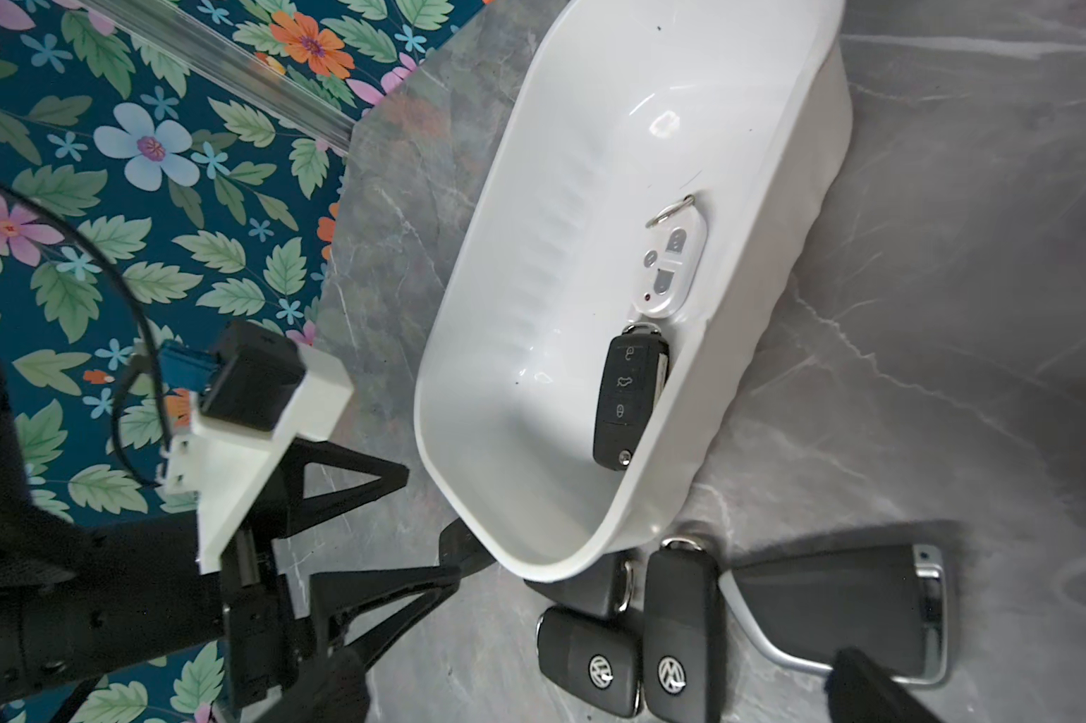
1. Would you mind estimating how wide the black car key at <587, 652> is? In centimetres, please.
That'd be about 3.3 cm.
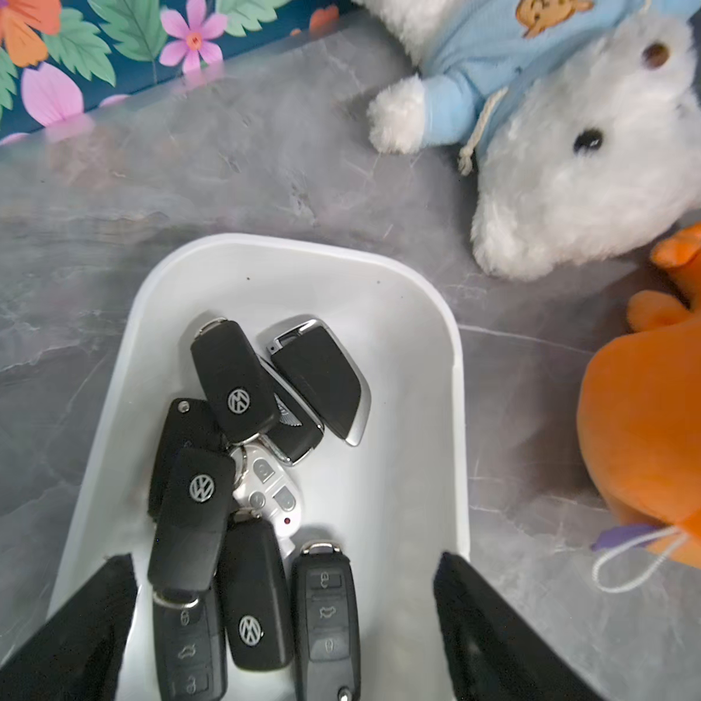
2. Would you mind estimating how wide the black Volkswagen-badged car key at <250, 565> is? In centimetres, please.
That'd be about 3.4 cm.
